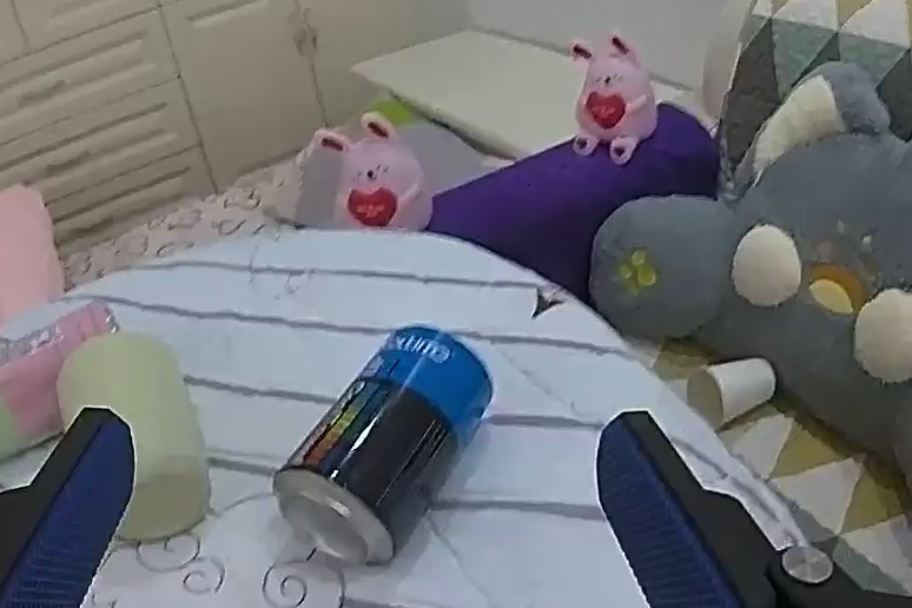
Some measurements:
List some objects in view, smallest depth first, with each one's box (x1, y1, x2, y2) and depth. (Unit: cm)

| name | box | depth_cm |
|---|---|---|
| blue and black can | [273, 326, 493, 564] | 29.5 |
| white paper cup | [686, 358, 778, 428] | 71.8 |
| pink pig plush toy | [312, 112, 432, 231] | 80.9 |
| purple cushion | [429, 105, 719, 299] | 88.0 |
| pink pig plush toy | [571, 34, 657, 164] | 90.4 |

